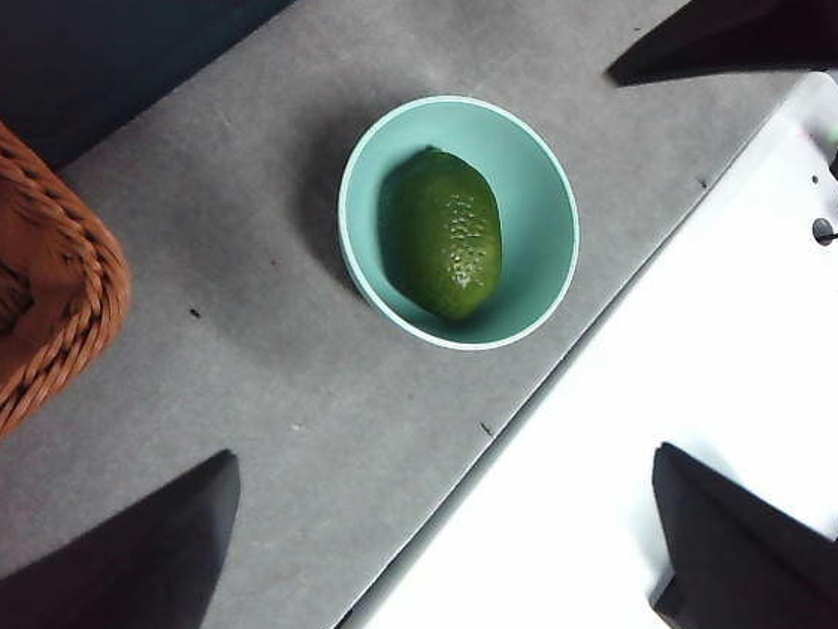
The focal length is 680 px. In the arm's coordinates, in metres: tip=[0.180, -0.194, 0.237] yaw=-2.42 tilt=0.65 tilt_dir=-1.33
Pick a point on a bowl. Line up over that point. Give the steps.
Bowl: pixel (550, 280)
Going straight down, the gripper lands at: (300, 455)
Offset right in the image ≈ 0.112 m
Offset up in the image ≈ 0.084 m
Image right, in the arm's axes = (cos(yaw), sin(yaw)) = (cos(-2.42), sin(-2.42)) = (-0.751, -0.661)
Image up, in the arm's axes = (-sin(yaw), cos(yaw)) = (0.661, -0.751)
Move = offset right × image right + offset up × image up = 0.112 × (-0.751, -0.661) + 0.084 × (0.661, -0.751) = (-0.029, -0.137) m
Goal = tip + move = (0.180, -0.194) + (-0.029, -0.137) = (0.151, -0.331) m
Distance to move = √((-0.029)² + (-0.137)²) = 0.140 m
Lined up before the move (within 0.02 m)? 0.140 ≥ 0.02, so no
